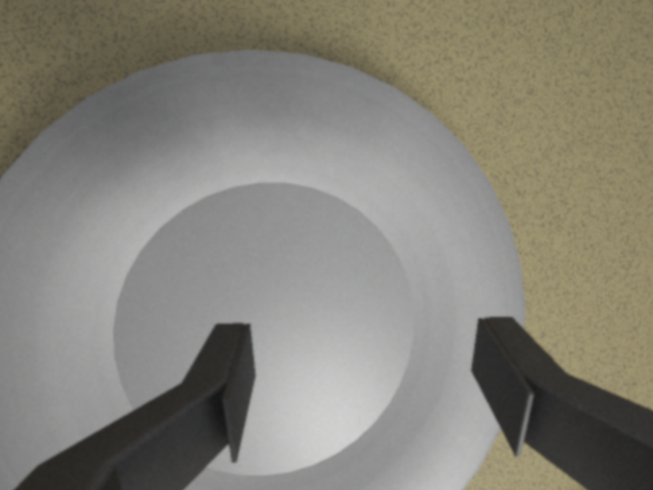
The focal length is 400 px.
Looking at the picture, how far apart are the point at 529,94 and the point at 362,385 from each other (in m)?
0.185

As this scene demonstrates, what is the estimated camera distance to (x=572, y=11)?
0.749ft

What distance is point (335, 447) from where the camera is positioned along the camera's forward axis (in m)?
0.215

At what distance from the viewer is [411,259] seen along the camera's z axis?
21.3cm

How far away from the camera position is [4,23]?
0.169 meters

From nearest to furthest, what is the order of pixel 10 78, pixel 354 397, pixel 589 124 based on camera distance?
pixel 10 78 < pixel 354 397 < pixel 589 124

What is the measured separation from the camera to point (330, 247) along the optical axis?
8.05 inches

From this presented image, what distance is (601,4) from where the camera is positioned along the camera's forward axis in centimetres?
23.2

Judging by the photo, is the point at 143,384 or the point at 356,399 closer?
the point at 143,384

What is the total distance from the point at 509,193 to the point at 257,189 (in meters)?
0.141

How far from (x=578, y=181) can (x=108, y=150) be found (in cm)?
24.9

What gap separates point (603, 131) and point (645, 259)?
8.5cm

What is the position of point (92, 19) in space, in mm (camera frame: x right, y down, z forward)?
(-102, -99, 176)

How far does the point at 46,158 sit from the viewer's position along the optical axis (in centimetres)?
15.9

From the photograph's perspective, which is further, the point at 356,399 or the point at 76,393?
the point at 356,399

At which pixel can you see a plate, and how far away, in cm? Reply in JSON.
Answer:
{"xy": [263, 240], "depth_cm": 19.7}

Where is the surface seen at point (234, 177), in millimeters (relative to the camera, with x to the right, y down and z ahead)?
(-43, -32, 190)

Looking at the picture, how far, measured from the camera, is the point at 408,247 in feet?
0.695
